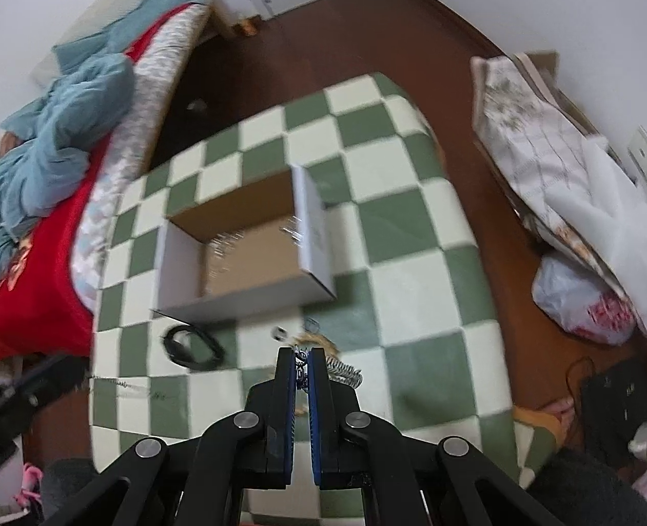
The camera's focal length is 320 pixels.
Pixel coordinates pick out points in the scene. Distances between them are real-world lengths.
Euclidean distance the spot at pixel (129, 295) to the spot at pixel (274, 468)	47.0 cm
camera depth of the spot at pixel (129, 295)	43.1 cm
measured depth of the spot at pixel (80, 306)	51.1 cm
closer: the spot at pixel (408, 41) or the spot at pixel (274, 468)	The spot at pixel (274, 468)
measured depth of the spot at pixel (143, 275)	43.4 cm
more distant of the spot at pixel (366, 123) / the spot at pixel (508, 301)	The spot at pixel (508, 301)
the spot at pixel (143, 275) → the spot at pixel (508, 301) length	75.1 cm
